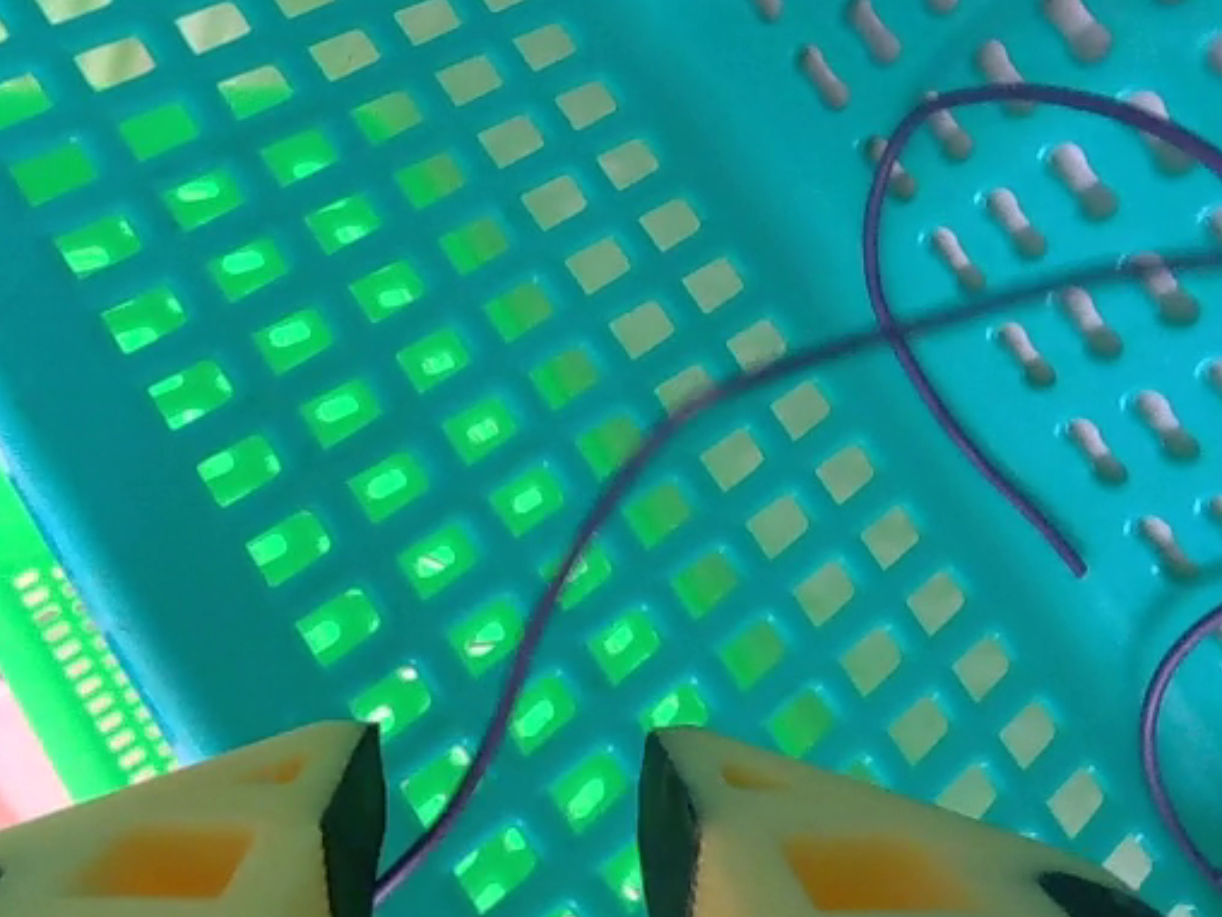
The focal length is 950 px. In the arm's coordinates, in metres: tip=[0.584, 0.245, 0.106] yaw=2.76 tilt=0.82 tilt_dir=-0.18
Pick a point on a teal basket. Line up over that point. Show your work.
Teal basket: at (400, 169)
Going straight down, the gripper lands at: (770, 557)
Offset right in the picture ≈ -0.055 m
Offset up in the picture ≈ 0.038 m
Picture right, in the arm's axes = (cos(yaw), sin(yaw)) = (cos(2.76), sin(2.76)) = (-0.928, 0.372)
Picture up, in the arm's axes = (-sin(yaw), cos(yaw)) = (-0.372, -0.928)
Move = offset right × picture right + offset up × picture up = -0.055 × (-0.928, 0.372) + 0.038 × (-0.372, -0.928) = (0.037, -0.056) m
New position = tip + move = (0.584, 0.245) + (0.037, -0.056) = (0.621, 0.189) m
Distance to move = √(0.037² + (-0.056)²) = 0.067 m
Lined up to begin with (within 0.02 m)? 0.067 ≥ 0.02, so no
